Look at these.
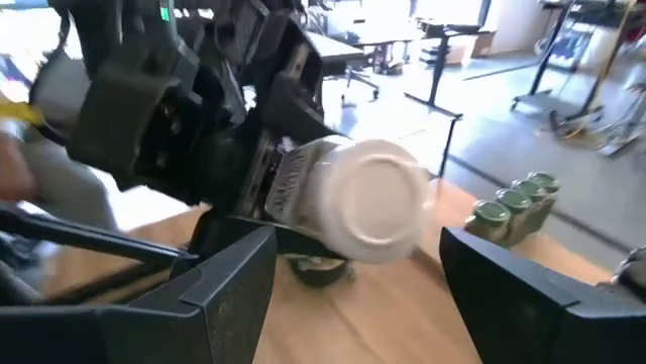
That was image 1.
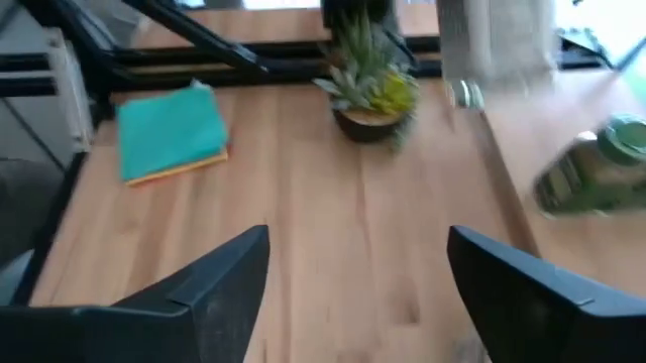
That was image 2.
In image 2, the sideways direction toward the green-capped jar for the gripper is right.
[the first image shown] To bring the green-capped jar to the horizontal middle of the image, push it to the left.
